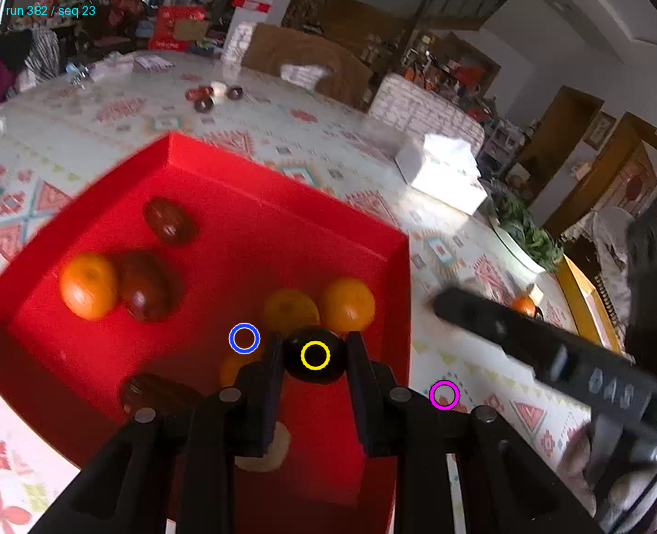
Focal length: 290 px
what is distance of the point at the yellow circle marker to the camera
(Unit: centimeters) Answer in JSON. {"answer_cm": 10.8}
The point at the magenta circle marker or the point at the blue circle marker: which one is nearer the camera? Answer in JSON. {"answer": "point at the blue circle marker"}
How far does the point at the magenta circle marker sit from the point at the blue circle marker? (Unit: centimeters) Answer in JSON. {"answer_cm": 15.4}
